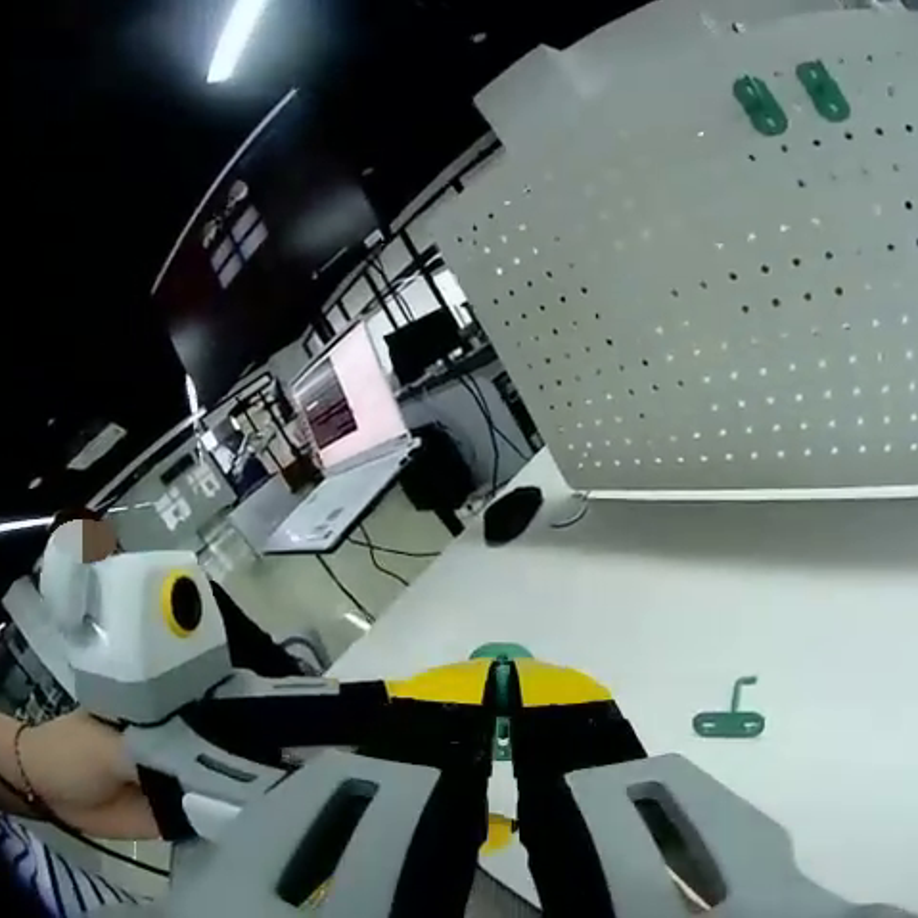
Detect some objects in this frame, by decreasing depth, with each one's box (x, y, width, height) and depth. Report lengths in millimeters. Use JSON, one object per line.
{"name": "black monitor", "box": [385, 309, 77, 76], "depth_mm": 2921}
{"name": "laptop", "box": [243, 324, 173, 230], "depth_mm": 748}
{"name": "black computer mouse", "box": [483, 487, 59, 59], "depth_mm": 536}
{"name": "large black screen", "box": [155, 92, 221, 312], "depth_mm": 488}

